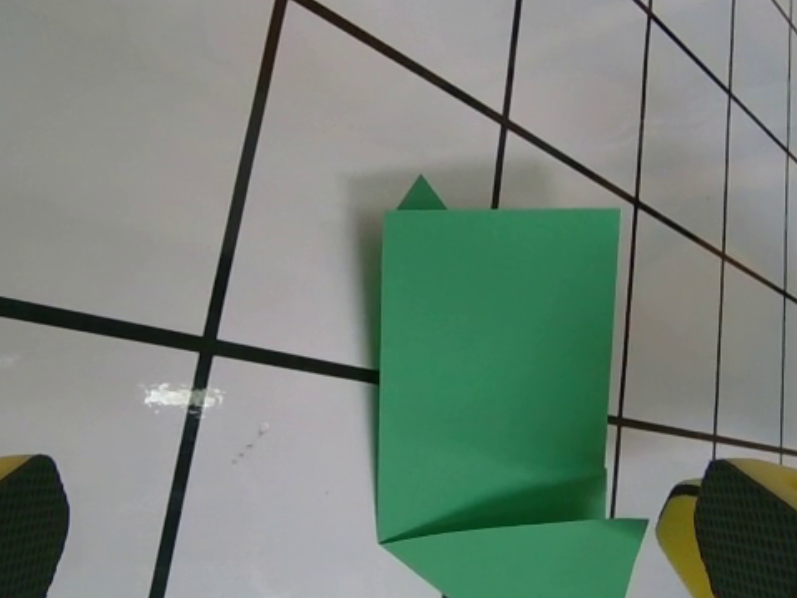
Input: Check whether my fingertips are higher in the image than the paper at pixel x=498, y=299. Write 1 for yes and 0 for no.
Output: 0
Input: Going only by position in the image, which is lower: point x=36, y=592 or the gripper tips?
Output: point x=36, y=592
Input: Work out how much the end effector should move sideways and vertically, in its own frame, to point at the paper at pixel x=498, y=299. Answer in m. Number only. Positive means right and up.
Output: (+0.037, -0.032)
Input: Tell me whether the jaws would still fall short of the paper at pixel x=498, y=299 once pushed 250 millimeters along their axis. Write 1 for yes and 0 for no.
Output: 0
